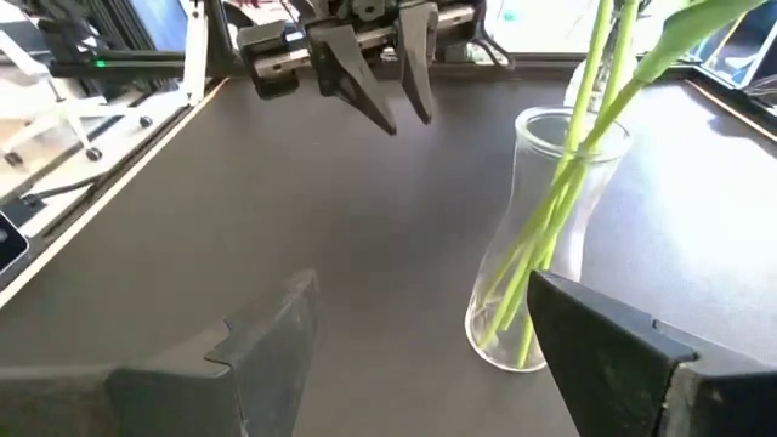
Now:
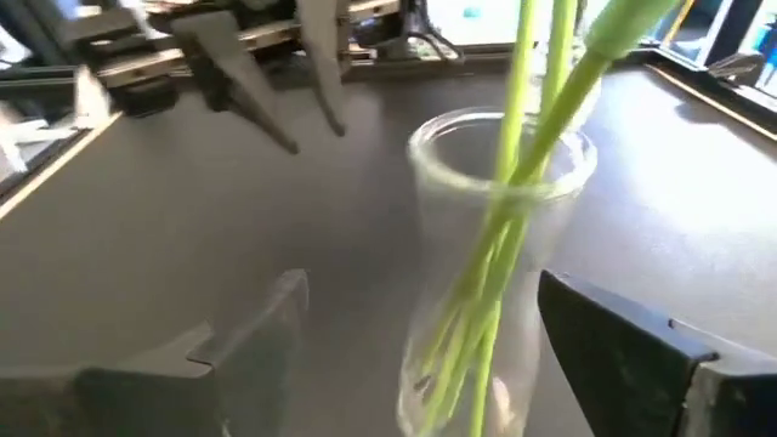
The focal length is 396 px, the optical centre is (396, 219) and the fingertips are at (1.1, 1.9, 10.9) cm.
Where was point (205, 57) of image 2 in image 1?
[331, 57]
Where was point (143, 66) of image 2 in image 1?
[282, 62]
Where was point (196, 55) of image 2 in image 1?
[323, 55]
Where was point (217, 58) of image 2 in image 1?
[340, 58]
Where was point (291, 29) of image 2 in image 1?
[389, 35]
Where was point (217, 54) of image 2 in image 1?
[340, 55]
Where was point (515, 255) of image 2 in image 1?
[572, 203]
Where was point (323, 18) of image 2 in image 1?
[418, 29]
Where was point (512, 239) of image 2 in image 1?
[572, 190]
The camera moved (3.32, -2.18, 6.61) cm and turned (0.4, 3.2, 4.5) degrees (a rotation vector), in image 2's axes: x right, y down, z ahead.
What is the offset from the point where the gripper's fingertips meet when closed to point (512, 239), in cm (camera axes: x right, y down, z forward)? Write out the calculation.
Match in image 1: (572, 190)
Lens distortion: small
Corrected for the turn = (572, 190) rotated by (-0.4, -3.2, -4.5) degrees = (543, 181)
Shift in y = 181 - 239 = -58 px
Pixels from centre = 181 - 219 = -38 px
Depth = (focal length · move down - pixels from centre · move ahead) / shift = (396 · (-2.18) - (-38) · 6.61) / (-58) = (-863.28 - (-251.18)) / (-58) = -612.1 / (-58) = 10.6 cm
Right of the camera = (x - centre x) · depth / focal length = (512 - 396) · 10.6 / 396 = 3.1 cm
Down from the camera = (y - centre y) · depth / focal length = (239 - 219) · 10.6 / 396 = 0.5 cm
From the fingertips = (right, down, depth) - fingertips = (3.1, 0.5, 10.6) - (1.1, 1.9, 10.9) = (2.0, -1.4, -0.3) cm
Is that point where the fingertips would close? maybe
